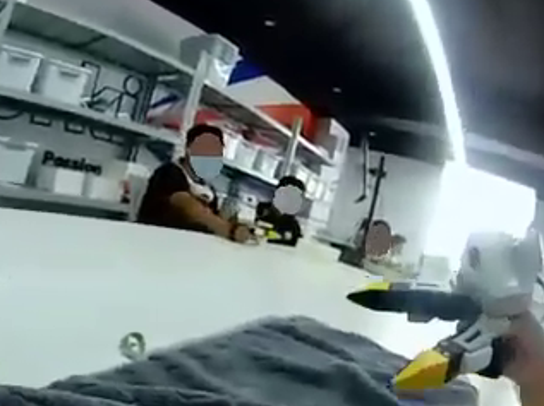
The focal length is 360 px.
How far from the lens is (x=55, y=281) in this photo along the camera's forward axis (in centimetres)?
38.7

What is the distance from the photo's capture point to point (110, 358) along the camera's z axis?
253 mm

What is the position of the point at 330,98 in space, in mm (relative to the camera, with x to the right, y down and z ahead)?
(909, -1554, 5219)

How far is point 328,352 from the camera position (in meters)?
0.437

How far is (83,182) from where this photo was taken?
2.143 metres

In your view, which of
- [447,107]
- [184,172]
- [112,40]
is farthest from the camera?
[447,107]

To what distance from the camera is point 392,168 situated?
6.491m

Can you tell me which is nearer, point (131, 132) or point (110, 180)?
point (110, 180)

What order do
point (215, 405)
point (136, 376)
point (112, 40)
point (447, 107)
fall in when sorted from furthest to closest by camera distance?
point (447, 107) > point (112, 40) > point (136, 376) > point (215, 405)

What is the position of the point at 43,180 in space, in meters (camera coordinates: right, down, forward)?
(-1.456, -0.203, 2.036)

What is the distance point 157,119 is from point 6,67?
5.487ft

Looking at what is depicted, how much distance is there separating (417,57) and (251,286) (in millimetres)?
3643

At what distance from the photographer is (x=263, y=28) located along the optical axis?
348.7cm

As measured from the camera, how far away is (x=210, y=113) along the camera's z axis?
12.303 ft

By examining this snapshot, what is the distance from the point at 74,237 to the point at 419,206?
20.307 feet

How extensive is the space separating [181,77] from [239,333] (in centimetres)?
285.3

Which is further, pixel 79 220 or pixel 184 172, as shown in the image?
pixel 184 172

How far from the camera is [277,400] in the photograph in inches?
10.50

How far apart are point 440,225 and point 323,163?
2.352 meters

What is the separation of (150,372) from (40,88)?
2124 millimetres

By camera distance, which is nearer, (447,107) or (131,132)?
(131,132)

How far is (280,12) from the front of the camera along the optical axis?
3.147 meters

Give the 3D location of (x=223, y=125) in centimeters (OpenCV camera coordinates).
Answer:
(-50.0, -86.2, 396.3)
